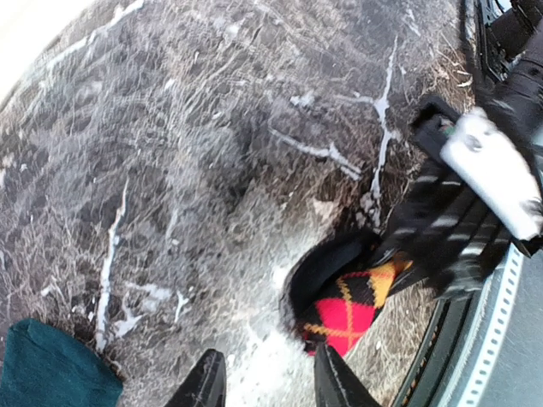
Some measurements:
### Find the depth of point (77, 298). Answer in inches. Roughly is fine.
6 inches

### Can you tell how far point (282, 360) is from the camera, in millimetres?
168 millimetres

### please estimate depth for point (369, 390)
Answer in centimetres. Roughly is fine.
18 centimetres

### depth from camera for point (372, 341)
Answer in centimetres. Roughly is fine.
19 centimetres

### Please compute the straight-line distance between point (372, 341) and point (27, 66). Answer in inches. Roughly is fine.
13 inches

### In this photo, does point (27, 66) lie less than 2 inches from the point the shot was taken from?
No

